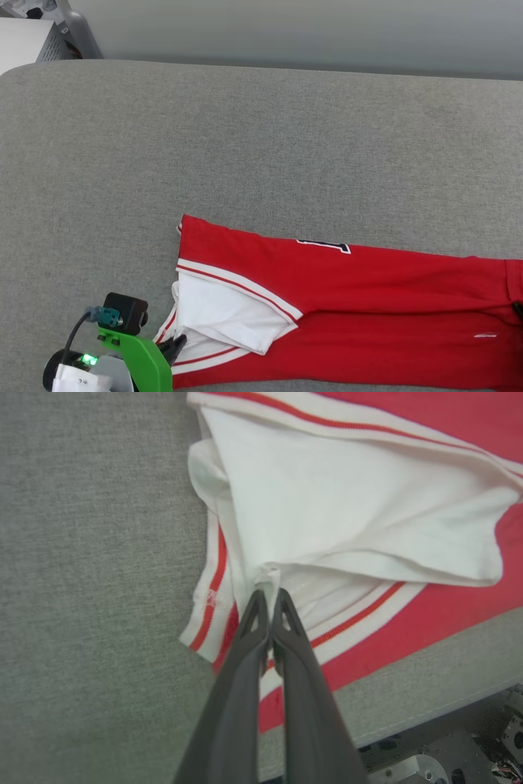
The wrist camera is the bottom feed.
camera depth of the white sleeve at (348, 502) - 4.6 inches
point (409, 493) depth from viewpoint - 4.7 inches
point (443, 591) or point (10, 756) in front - point (10, 756)
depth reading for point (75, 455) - 4.1 inches
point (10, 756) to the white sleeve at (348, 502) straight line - 6.9 inches
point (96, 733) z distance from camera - 4.2 inches
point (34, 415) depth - 3.9 inches
